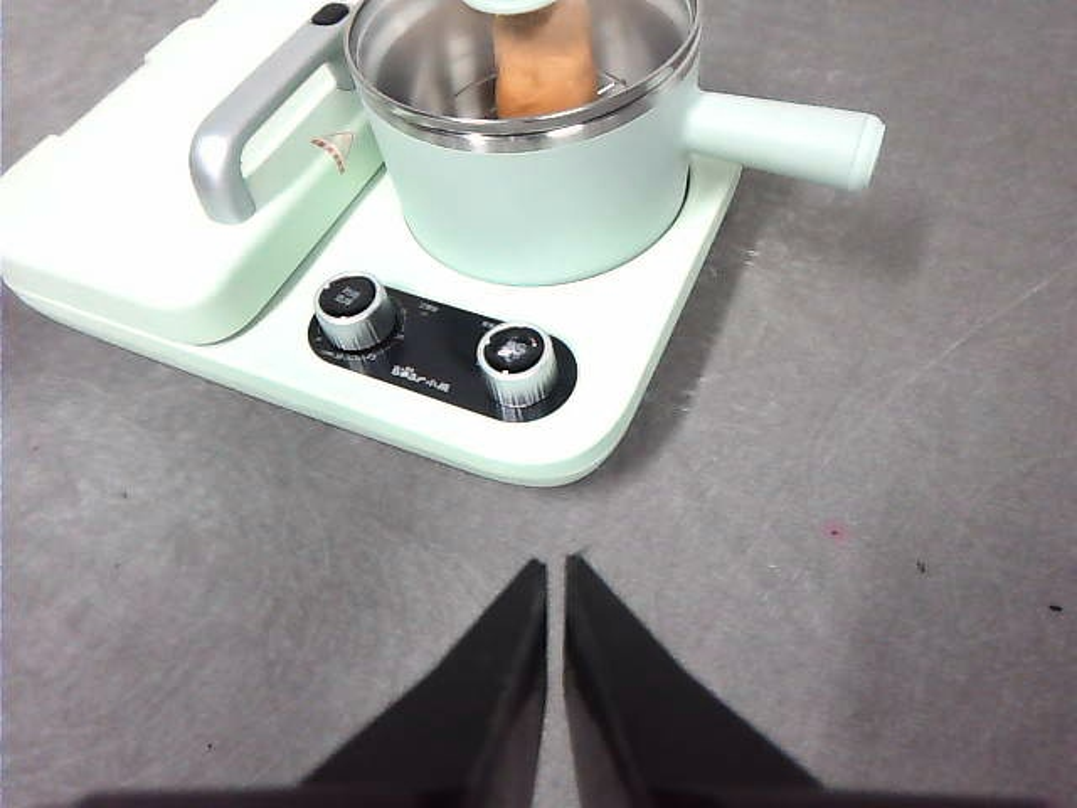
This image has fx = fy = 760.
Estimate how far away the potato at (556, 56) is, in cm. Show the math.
Real span: about 4.1 cm
Edge pixels: (498, 63), (590, 53)
Apparent span = sqrt((590 - 498)^2 + (63 - 53)^2) = 93 px
Depth = focal length * real span / apparent span = 760 * 4.1 / 93 = 33.5 cm
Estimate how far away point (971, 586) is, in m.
0.324
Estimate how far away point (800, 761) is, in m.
0.294
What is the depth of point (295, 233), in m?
0.376
